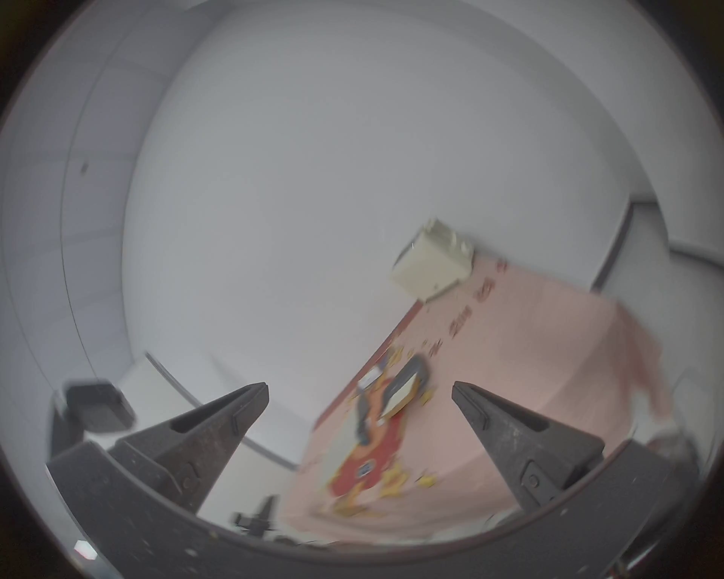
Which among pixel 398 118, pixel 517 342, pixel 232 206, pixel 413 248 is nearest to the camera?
pixel 517 342

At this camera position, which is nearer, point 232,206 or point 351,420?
point 351,420

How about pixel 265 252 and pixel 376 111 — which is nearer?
pixel 376 111

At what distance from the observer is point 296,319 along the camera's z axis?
83.2cm

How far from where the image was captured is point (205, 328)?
3.146 ft

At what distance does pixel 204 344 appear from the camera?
1.001 metres

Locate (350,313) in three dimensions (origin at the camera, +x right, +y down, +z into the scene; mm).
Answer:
(-44, 95, 781)

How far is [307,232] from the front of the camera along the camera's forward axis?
0.720m

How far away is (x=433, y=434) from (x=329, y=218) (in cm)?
69.7

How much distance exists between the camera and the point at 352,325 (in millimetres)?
795

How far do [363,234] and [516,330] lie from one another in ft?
1.866

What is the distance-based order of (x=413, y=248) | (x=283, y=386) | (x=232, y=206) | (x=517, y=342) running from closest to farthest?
(x=517, y=342)
(x=413, y=248)
(x=232, y=206)
(x=283, y=386)

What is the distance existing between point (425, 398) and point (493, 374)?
0.142 meters

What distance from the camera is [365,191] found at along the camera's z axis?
650mm

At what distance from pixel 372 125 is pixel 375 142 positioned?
7.1cm

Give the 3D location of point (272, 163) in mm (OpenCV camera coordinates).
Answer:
(-360, -505, 662)

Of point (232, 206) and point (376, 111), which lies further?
point (232, 206)

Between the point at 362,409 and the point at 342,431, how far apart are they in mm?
106

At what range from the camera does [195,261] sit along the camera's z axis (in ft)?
2.768

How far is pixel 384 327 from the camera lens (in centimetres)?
77.5

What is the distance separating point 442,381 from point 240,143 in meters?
1.108

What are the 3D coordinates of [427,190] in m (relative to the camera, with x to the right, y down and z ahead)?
(0.226, -0.343, 0.615)

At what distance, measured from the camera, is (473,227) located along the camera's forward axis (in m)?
0.623
